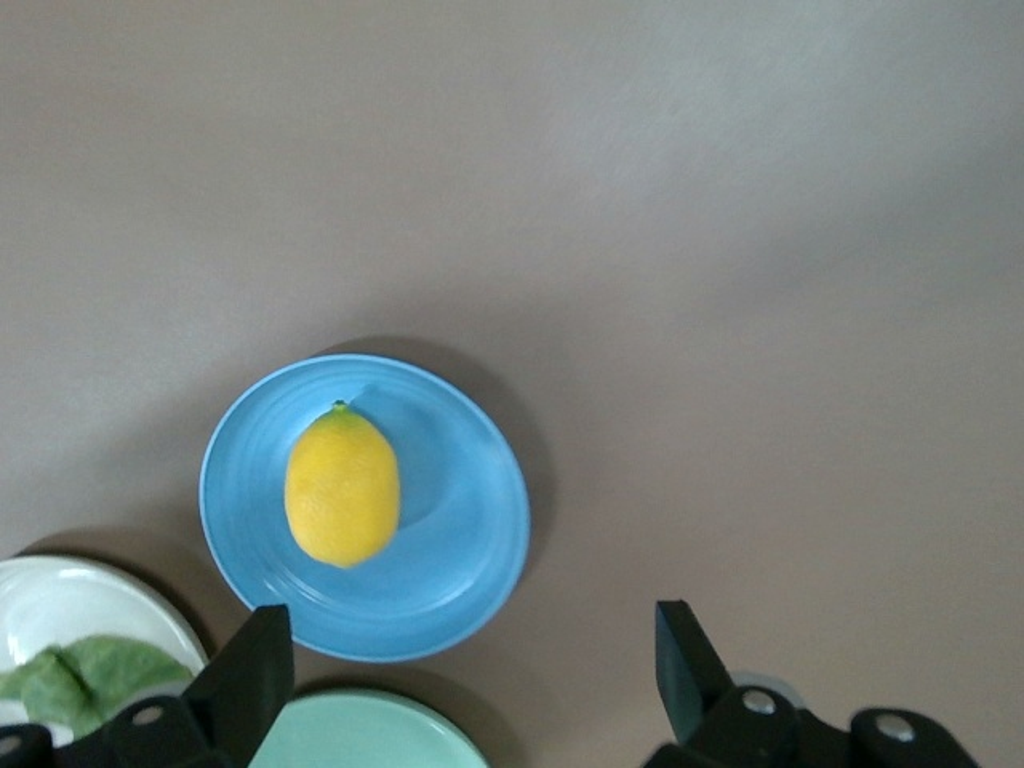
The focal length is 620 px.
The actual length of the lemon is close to 89 millimetres.
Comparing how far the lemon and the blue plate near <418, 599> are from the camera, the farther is the blue plate.
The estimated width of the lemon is 60 millimetres.
